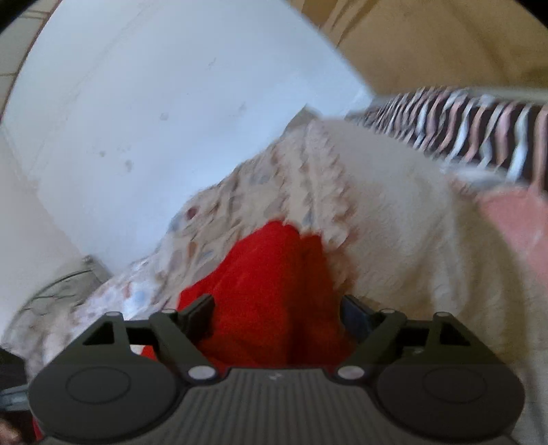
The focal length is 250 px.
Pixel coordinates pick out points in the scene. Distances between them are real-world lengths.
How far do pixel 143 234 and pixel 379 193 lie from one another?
5.631ft

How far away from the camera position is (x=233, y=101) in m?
1.24

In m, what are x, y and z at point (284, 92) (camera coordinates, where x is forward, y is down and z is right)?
(1.210, -0.781, 0.039)

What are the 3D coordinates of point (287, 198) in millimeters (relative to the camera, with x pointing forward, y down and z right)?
(430, -68, 17)

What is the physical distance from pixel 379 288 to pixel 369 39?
1.00 m

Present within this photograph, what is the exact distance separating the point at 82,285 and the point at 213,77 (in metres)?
1.76

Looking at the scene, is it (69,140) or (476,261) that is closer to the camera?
(476,261)

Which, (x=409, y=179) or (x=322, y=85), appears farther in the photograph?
(x=322, y=85)

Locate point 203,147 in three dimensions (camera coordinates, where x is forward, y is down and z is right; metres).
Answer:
(1.356, -0.523, -0.428)

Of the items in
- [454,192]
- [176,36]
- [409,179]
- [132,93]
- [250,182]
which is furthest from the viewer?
[132,93]

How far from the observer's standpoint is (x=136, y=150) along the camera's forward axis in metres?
1.36

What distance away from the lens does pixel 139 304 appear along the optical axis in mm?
610

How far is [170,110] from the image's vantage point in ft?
4.12

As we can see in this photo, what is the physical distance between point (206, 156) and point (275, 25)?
873 millimetres

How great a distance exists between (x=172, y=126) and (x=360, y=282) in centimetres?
148.5

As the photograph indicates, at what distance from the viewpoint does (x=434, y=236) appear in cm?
16.3

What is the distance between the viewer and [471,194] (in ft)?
0.57

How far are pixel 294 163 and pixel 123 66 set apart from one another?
4.972 feet

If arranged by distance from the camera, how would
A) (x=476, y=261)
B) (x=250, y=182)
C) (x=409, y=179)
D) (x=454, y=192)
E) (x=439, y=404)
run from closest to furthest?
(x=439, y=404)
(x=476, y=261)
(x=454, y=192)
(x=409, y=179)
(x=250, y=182)

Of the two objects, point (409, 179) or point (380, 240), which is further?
point (409, 179)

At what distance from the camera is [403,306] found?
0.13m

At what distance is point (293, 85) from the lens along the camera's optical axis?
1.19 m

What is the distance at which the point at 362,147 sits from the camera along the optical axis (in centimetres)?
38.0
